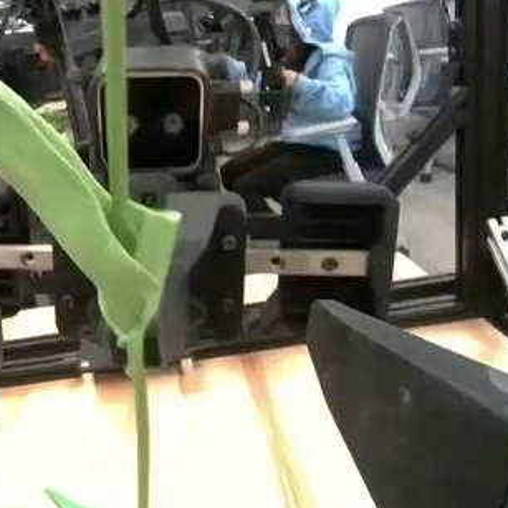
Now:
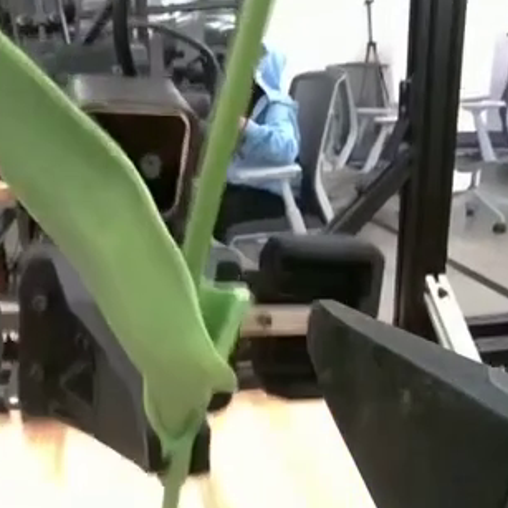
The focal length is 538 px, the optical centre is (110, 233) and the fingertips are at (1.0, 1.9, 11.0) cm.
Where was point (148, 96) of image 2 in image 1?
[168, 62]
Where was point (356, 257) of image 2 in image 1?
[369, 200]
